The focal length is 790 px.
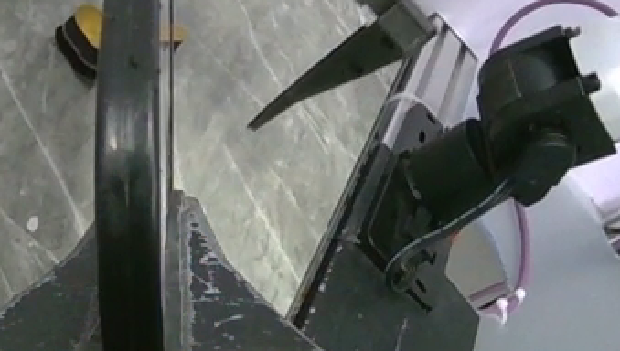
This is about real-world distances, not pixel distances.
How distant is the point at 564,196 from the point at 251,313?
79.5 centimetres

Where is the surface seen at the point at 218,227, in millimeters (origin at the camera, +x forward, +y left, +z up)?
(434, 51, -28)

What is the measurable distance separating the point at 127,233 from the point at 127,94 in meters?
0.01

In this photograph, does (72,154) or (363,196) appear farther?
(363,196)

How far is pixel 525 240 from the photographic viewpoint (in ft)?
2.31

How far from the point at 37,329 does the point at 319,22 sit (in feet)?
1.89

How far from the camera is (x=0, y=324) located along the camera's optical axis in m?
0.08

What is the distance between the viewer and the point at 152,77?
80 millimetres

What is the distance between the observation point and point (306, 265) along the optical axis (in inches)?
18.69

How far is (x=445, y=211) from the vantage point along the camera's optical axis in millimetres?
575

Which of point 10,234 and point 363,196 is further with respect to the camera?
point 363,196

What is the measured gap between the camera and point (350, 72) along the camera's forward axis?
1.233 feet

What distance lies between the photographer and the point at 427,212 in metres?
0.58

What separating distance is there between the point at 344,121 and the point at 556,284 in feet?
0.84

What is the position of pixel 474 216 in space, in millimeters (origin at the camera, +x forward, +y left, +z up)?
(570, -111, -27)

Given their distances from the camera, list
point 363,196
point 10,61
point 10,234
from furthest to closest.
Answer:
point 363,196
point 10,61
point 10,234

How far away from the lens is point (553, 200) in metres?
0.81

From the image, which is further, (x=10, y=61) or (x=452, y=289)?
(x=452, y=289)

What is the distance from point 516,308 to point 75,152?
382mm

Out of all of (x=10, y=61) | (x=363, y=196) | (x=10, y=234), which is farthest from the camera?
(x=363, y=196)

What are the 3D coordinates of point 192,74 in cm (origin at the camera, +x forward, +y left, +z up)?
(48.3, 7.3, 6.3)

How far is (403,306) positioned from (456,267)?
9.0 cm

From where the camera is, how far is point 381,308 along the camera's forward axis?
0.51 m
